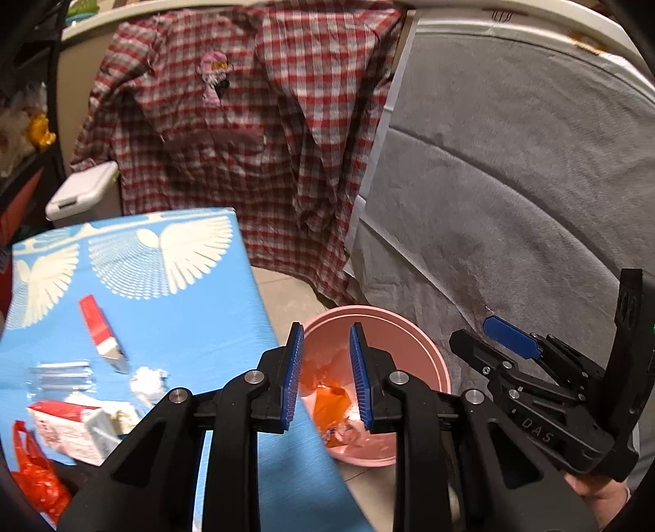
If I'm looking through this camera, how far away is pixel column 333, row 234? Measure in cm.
62.6
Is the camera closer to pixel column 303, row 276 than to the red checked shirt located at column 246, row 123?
No.
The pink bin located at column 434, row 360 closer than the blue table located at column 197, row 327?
No.
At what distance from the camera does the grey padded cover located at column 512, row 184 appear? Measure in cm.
23.3
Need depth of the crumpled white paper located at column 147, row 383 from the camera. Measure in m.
0.182
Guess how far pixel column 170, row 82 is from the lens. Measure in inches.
16.4
